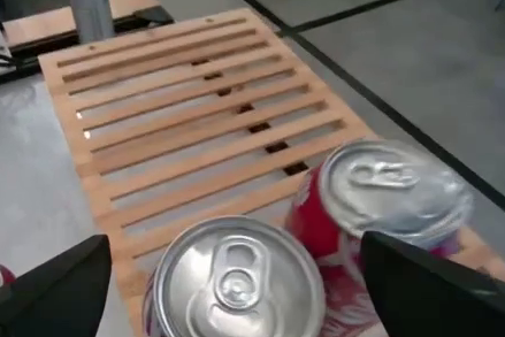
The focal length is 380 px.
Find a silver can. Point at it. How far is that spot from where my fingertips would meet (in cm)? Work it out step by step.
Where the fingertips would meet: at (235, 259), depth: about 10.9 cm
Silver can: at (81, 5), depth: about 52.5 cm
Ahead = object depth - fingertip depth = 52.5 - 10.9 = 41.6 cm
Right of the fingertips: about -17.6 cm
Down from the fingertips: about -28.5 cm
Distance = sqrt(ahead^2 + right^2 + down^2) = sqrt(41.6^2 + (-17.6)^2 + (-28.5)^2) = 53.4 cm
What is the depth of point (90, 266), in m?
0.09
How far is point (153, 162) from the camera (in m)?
0.33
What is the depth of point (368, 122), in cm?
178.1
